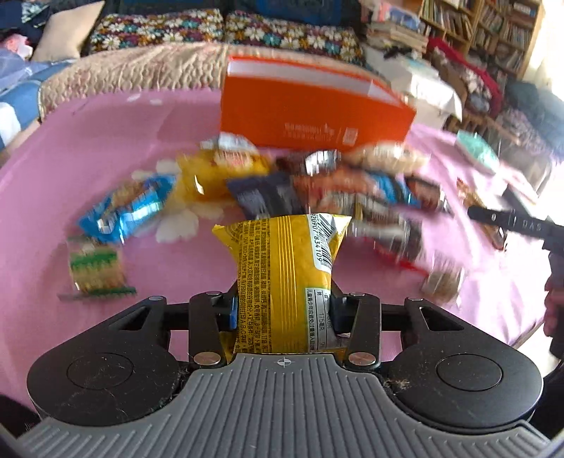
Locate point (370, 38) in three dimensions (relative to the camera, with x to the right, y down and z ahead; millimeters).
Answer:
(494, -1099, 1247)

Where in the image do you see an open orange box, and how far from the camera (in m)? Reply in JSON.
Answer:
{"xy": [313, 105], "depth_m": 0.325}

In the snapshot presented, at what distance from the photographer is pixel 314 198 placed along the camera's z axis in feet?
0.792

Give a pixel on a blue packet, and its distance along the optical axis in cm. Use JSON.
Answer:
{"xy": [126, 211], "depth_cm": 20.0}

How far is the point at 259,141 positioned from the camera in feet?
1.156

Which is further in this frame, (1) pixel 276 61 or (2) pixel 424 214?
(1) pixel 276 61

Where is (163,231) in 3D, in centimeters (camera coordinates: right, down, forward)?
(-11.7, 0.9, 22.9)

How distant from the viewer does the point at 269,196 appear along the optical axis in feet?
0.793

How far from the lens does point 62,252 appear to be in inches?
7.13

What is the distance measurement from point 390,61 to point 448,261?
3.869 feet

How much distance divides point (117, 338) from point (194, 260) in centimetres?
15.7

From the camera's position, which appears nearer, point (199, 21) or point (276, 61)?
point (276, 61)

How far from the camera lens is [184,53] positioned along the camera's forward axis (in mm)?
783

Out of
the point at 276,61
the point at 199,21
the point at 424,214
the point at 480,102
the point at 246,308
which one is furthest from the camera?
the point at 480,102

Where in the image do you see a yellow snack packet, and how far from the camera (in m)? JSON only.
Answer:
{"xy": [286, 267], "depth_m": 0.116}

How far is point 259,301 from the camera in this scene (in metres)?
0.108

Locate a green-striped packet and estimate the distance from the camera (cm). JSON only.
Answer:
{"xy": [95, 271], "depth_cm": 16.2}

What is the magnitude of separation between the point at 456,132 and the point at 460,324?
72.35 inches

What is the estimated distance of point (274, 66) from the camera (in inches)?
16.60

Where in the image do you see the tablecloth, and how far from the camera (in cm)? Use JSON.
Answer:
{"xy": [70, 169], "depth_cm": 25.9}

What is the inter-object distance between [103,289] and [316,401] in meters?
0.184

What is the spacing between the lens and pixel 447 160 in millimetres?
514
